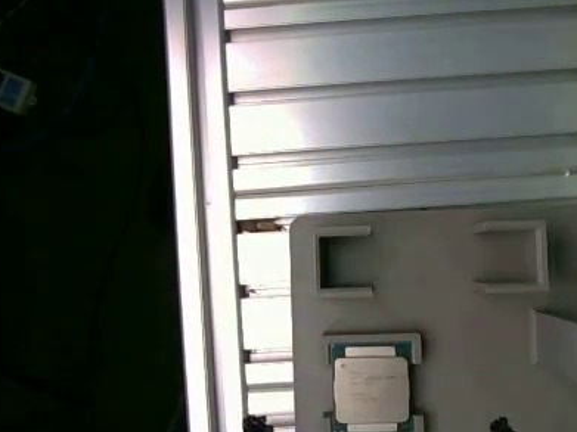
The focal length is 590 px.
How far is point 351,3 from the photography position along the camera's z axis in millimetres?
365

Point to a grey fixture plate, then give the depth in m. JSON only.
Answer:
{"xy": [450, 311], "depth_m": 0.342}

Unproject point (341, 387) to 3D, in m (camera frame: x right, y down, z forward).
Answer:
(0.031, 0.098, 0.331)

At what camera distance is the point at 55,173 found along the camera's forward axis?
122.9 centimetres

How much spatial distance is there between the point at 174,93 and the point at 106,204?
0.896 m

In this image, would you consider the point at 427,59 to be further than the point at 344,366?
Yes

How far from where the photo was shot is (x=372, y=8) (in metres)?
0.364

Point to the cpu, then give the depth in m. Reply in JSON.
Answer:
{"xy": [371, 388], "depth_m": 0.329}

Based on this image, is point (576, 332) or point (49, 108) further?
point (49, 108)

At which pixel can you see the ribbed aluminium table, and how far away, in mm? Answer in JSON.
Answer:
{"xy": [450, 61], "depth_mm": 356}

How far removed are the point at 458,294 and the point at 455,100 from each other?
0.387 ft

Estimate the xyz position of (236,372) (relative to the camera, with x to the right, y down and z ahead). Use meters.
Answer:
(-0.031, 0.096, 0.359)

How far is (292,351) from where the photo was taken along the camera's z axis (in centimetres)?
35.2

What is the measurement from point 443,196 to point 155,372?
38.21 inches

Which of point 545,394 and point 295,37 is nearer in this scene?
point 545,394

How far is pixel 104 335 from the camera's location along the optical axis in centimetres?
120.5

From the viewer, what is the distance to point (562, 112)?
1.137 feet

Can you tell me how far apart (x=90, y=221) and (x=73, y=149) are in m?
0.153

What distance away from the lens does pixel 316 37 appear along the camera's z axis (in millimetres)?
366

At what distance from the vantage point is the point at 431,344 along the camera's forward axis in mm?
342
